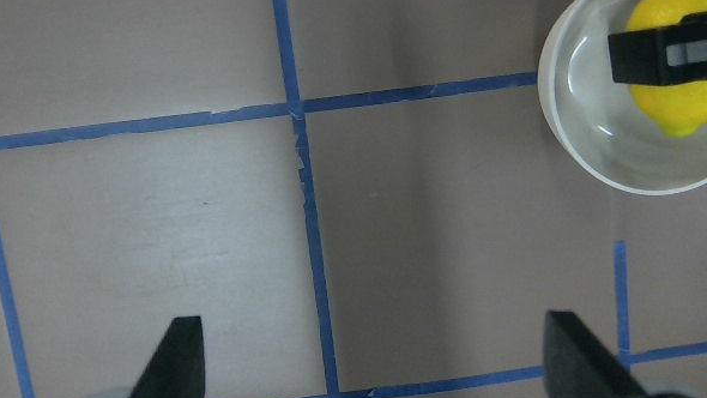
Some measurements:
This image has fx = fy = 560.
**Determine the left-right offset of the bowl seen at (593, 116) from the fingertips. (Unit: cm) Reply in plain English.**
The off-center distance of the bowl seen at (593, 116) from the gripper centerline is 18.8 centimetres to the right.

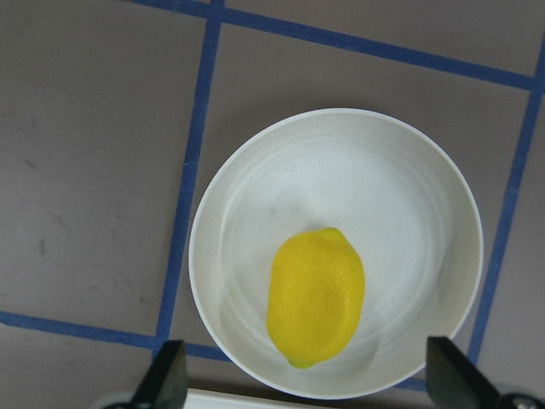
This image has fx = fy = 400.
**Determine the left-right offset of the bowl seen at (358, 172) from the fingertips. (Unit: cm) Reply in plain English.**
The off-center distance of the bowl seen at (358, 172) from the gripper centerline is 4.8 centimetres to the right.

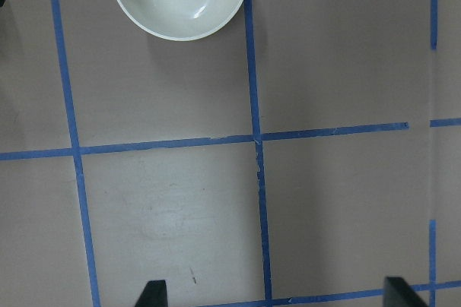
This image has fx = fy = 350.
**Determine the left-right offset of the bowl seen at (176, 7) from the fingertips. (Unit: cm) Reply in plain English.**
The off-center distance of the bowl seen at (176, 7) from the gripper centerline is 10.2 centimetres to the left.

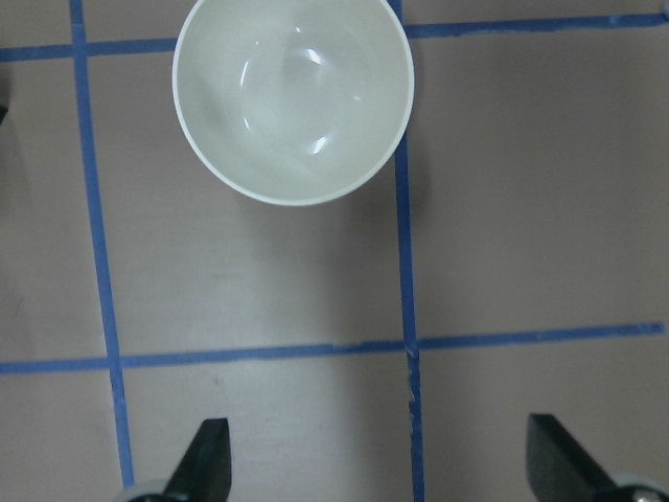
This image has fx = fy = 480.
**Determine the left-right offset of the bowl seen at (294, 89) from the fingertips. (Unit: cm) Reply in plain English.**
The off-center distance of the bowl seen at (294, 89) from the gripper centerline is 4.7 centimetres to the left.

